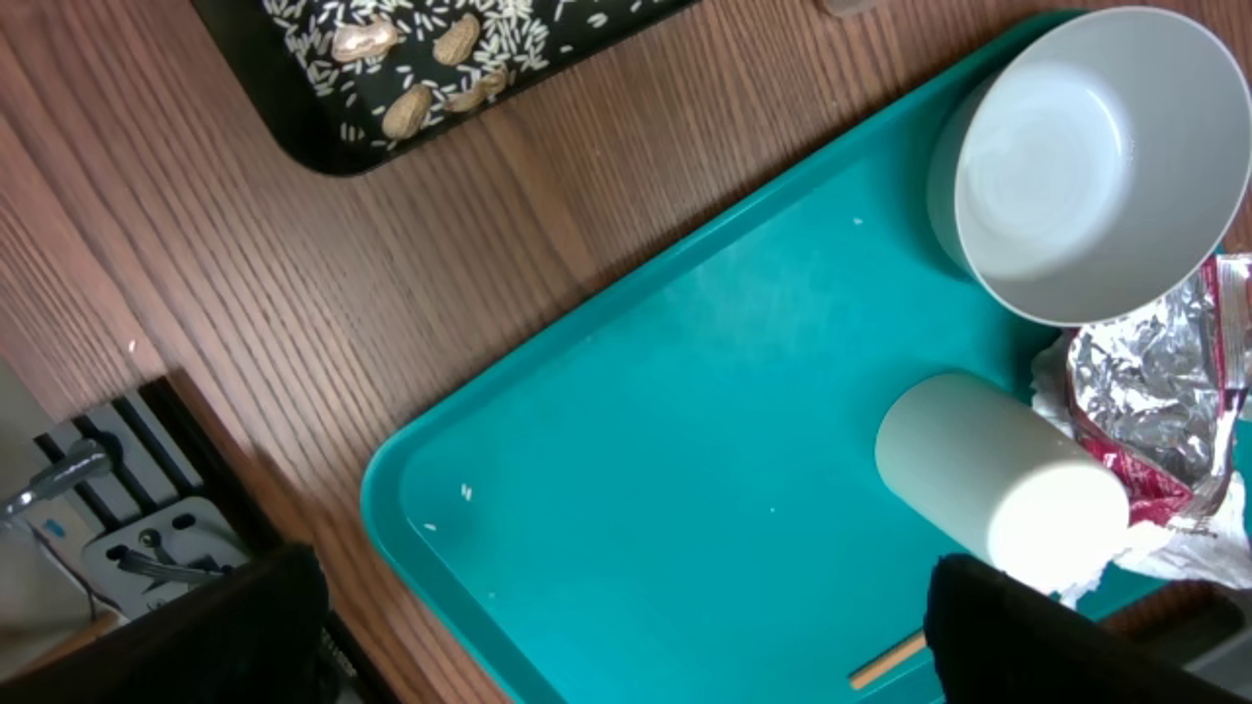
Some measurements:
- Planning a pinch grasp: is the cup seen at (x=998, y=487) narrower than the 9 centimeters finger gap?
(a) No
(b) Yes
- (b) Yes
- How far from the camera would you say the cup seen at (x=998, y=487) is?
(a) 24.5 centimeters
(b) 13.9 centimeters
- (a) 24.5 centimeters
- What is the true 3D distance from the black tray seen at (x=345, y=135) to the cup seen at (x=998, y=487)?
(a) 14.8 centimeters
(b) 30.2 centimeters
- (b) 30.2 centimeters
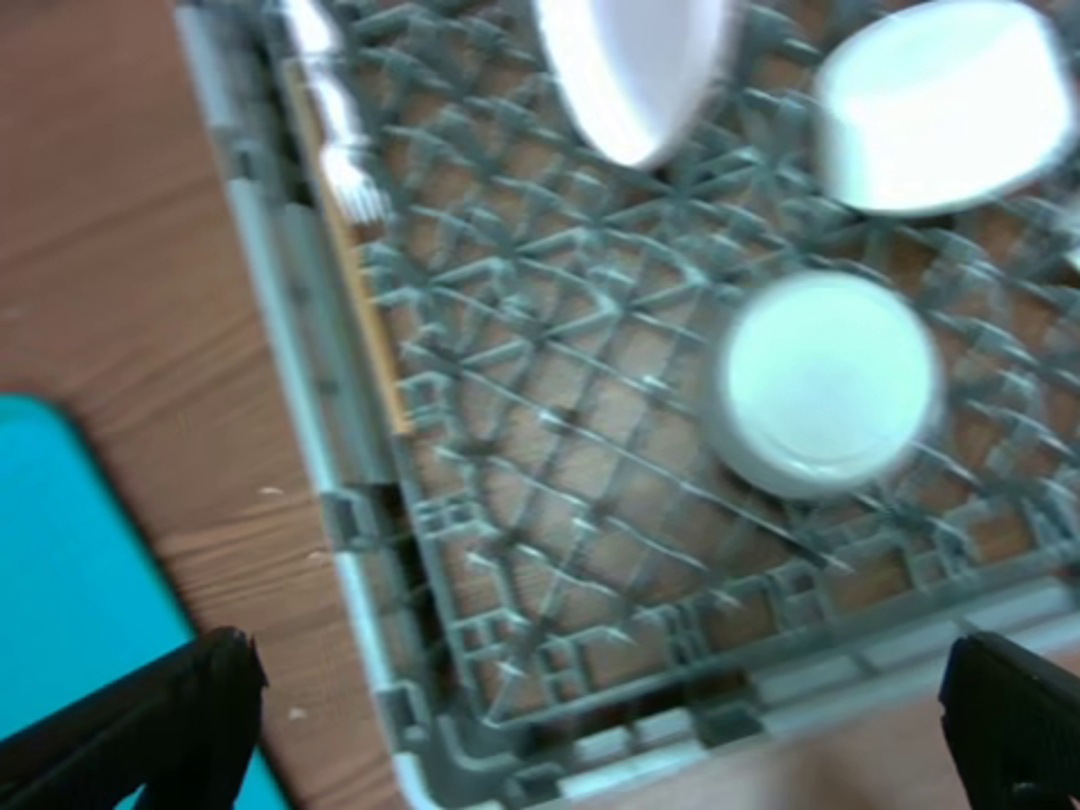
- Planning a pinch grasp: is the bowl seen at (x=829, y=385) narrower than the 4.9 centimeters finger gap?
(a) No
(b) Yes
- (a) No
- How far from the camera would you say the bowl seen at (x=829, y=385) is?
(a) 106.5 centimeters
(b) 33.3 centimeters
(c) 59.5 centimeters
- (b) 33.3 centimeters
